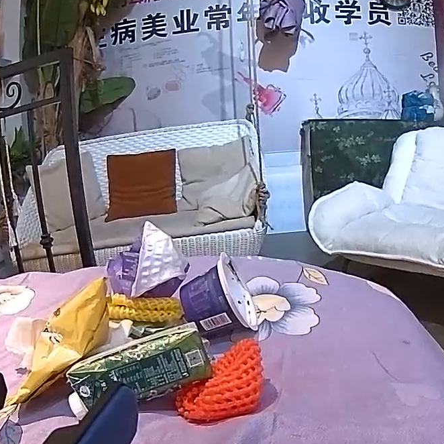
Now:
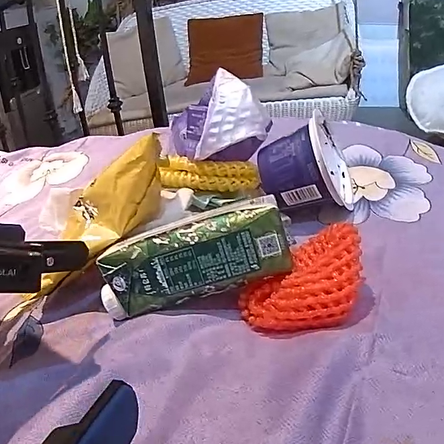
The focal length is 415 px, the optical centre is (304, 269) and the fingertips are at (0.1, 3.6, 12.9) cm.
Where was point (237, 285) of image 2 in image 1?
[173, 389]
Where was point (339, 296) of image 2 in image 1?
[248, 389]
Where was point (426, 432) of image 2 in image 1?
out of view
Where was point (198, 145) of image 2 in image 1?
[133, 285]
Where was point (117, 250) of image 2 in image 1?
[81, 366]
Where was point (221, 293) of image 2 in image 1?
[161, 396]
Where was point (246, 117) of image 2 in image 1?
[169, 261]
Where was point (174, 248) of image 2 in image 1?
[125, 363]
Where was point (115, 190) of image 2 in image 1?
[76, 320]
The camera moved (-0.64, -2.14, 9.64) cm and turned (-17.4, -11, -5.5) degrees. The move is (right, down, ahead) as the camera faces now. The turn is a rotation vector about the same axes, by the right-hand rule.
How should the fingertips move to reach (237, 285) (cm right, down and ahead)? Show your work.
In image 1: (173, 389)
Lens distortion: too large to triangulate
Estimated depth: about 26.0 cm
Right of the camera = (x - centre x) * depth / focal length = (237 - 304) * 26.0 / 415 = -4.2 cm
Down from the camera = (y - centre y) * depth / focal length = (285 - 269) * 26.0 / 415 = 1.0 cm
Offset = (right, down, depth) - fingertips = (-4.2, 1.0, 26.0) - (0.1, 3.6, 12.9) = (-4.3, -2.6, 13.1) cm
Between the fingers? no
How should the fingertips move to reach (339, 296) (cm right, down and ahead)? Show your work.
In image 1: (248, 389)
Lens distortion: too large to triangulate
Estimated depth: about 24.5 cm
Right of the camera = (x - centre x) * depth / focal length = (339 - 304) * 24.5 / 415 = 2.1 cm
Down from the camera = (y - centre y) * depth / focal length = (296 - 269) * 24.5 / 415 = 1.6 cm
Offset = (right, down, depth) - fingertips = (2.1, 1.6, 24.5) - (0.1, 3.6, 12.9) = (2.0, -2.0, 11.6) cm
Between the fingers? no
